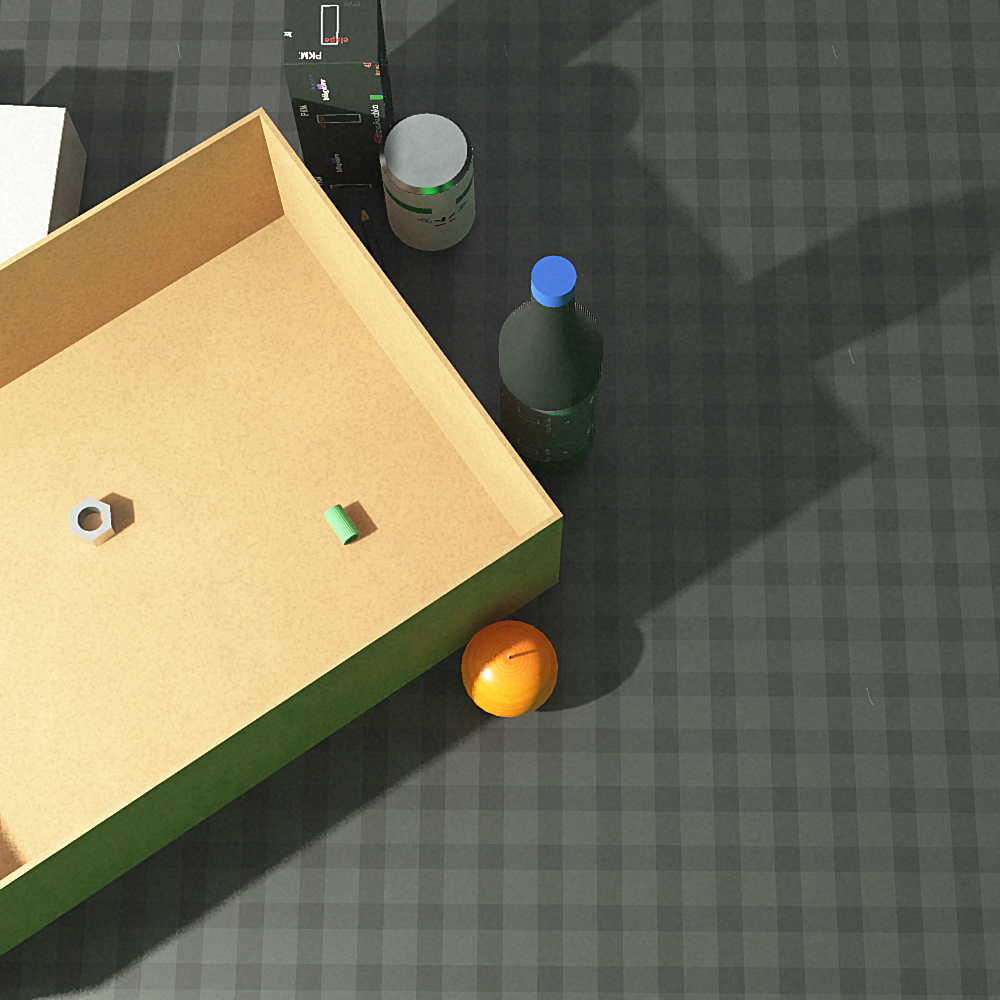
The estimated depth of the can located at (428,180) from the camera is 1.52m.
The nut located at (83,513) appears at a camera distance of 1.54m.
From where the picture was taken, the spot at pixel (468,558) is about 1.53m away.
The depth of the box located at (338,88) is 1.49m.
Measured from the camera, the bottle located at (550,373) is 1.37m away.
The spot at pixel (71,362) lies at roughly 1.59m from the camera.
